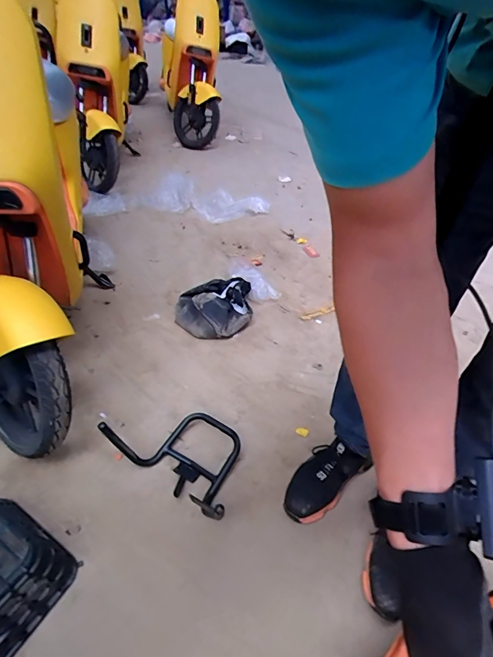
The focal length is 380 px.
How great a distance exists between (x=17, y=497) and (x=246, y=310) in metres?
0.837

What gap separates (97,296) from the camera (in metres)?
1.430

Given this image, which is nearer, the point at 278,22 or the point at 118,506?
the point at 278,22

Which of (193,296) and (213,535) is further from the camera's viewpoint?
(193,296)

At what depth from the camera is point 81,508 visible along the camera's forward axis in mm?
850

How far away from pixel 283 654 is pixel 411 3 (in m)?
0.867

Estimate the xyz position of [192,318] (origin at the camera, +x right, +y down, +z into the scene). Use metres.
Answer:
(-0.187, -0.033, 1.298)

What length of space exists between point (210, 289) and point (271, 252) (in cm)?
43.0

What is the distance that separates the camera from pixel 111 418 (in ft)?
3.327

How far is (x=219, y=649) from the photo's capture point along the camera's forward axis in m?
0.665

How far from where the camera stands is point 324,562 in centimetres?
75.3

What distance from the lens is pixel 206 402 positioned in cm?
105.6

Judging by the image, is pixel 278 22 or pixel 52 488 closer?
pixel 278 22

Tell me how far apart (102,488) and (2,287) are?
502 millimetres

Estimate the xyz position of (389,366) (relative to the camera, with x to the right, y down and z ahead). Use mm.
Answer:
(109, 29, 288)

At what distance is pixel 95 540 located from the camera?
0.800 metres

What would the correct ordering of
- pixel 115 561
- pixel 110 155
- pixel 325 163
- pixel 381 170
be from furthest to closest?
pixel 110 155, pixel 115 561, pixel 325 163, pixel 381 170

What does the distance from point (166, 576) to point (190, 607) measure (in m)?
0.075

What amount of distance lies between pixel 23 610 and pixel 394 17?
93.3cm

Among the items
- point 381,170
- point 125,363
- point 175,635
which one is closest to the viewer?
point 381,170

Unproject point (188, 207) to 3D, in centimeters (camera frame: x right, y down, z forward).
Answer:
(-32.0, -66.1, 207.2)

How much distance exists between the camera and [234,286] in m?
1.353

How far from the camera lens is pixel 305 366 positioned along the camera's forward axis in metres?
1.163
